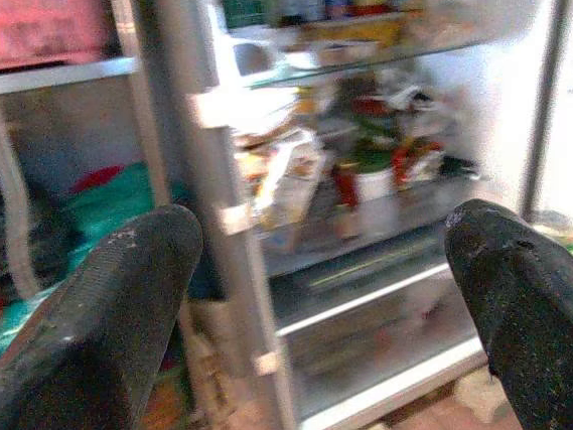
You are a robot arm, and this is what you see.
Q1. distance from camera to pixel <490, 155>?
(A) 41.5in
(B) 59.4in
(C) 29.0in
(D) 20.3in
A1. C

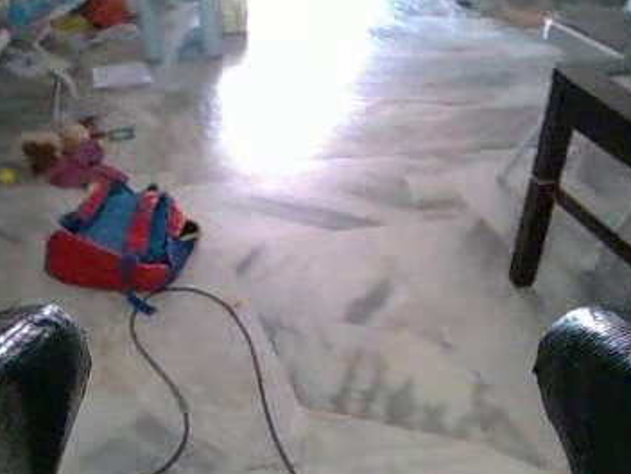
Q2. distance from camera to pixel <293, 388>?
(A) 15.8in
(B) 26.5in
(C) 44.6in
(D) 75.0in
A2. C

